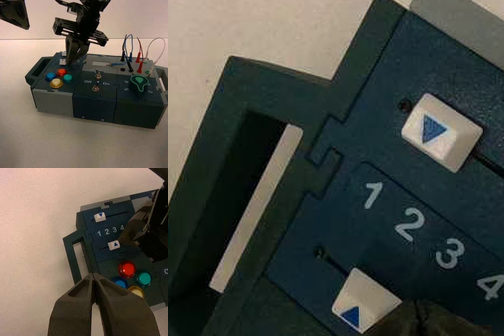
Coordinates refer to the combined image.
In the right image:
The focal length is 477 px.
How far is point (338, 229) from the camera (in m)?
0.155
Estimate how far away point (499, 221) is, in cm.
13.5
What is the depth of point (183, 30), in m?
0.264
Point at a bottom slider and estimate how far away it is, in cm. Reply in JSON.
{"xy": [364, 303], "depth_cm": 14.9}
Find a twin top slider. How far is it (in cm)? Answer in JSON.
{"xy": [440, 133], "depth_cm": 12.1}
